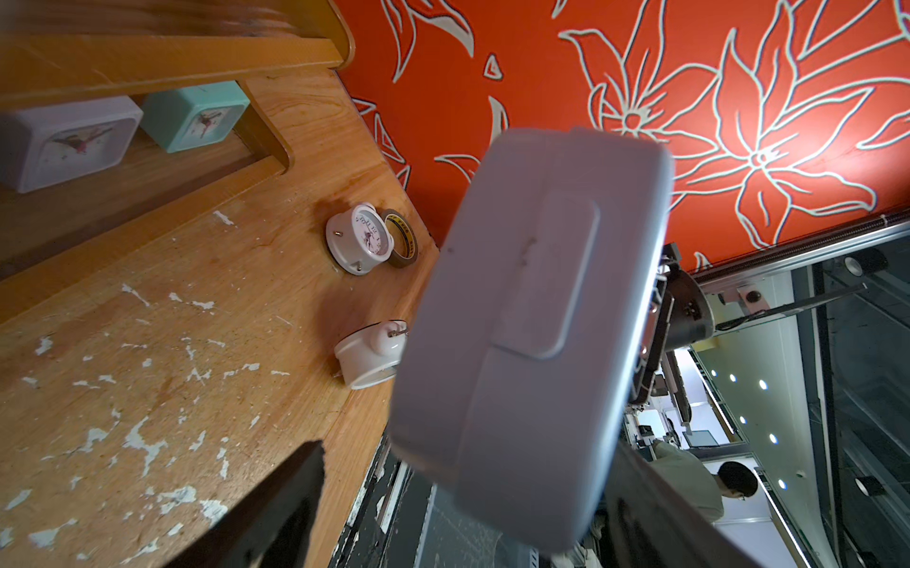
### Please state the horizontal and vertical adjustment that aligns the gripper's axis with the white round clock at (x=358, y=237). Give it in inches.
left: 5.2 inches / down: 2.4 inches

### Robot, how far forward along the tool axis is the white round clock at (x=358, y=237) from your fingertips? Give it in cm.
roughly 33.3 centimeters

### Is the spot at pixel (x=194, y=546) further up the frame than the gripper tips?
no

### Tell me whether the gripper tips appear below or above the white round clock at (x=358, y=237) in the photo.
below

